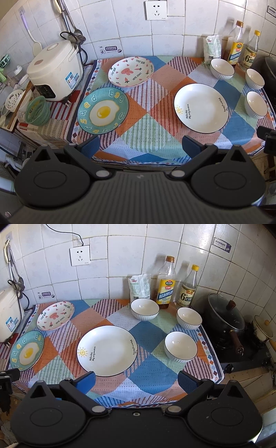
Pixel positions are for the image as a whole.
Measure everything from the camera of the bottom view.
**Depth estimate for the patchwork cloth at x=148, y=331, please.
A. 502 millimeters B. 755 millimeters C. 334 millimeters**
A

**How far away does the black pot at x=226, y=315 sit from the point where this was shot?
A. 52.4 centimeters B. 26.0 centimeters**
A

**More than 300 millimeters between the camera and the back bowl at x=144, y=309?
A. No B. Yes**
B

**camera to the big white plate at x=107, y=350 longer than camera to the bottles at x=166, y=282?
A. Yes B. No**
B

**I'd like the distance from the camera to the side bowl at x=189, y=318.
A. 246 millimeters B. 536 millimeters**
B

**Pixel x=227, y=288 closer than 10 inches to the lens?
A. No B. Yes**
A

